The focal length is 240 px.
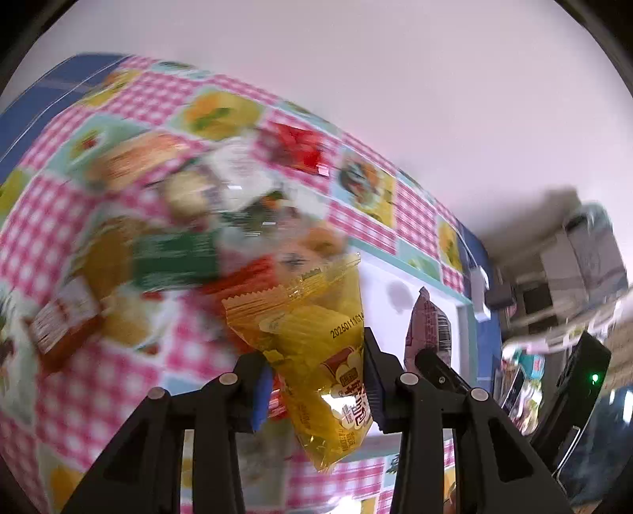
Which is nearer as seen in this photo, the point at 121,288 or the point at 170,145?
the point at 121,288

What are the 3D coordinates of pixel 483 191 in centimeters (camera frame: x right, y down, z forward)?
(39.0, -18.4, 44.4)

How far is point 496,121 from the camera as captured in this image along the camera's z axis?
11.51 inches

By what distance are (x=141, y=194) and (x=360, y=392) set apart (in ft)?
0.827

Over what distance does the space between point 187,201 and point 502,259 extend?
0.866 metres

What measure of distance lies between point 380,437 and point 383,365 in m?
0.211

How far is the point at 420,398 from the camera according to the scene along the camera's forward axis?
0.215 feet

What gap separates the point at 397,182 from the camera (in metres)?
0.403

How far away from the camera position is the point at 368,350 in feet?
0.322

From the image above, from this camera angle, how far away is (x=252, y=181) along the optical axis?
0.245 meters

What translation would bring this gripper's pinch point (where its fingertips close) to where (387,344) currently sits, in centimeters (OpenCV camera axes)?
(8.7, 5.3, 14.3)

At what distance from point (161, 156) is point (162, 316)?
0.509ft

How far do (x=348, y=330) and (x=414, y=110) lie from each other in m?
0.409

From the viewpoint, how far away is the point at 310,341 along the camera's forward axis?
93mm

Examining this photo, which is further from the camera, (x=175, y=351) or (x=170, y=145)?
(x=170, y=145)

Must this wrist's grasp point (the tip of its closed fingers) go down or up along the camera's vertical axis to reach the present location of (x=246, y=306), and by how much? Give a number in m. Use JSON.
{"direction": "up", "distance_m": 0.020}

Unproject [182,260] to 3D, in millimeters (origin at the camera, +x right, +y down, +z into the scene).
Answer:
(-105, -8, 171)

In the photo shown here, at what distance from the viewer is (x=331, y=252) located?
0.245 m

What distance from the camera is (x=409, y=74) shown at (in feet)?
0.889

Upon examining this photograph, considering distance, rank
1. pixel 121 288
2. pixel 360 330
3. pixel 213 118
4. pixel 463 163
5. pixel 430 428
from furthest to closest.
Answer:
pixel 463 163 → pixel 213 118 → pixel 121 288 → pixel 360 330 → pixel 430 428

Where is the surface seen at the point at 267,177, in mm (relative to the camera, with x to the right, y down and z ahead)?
(-55, -107, 258)

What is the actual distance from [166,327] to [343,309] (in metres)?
0.152

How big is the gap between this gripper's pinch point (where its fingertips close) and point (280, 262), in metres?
0.082

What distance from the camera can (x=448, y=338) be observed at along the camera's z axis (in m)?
0.175

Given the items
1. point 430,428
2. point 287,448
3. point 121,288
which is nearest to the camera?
point 430,428

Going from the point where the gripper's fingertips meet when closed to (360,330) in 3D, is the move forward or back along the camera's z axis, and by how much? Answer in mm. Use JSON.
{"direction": "back", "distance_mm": 26}

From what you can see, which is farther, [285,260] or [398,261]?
[398,261]
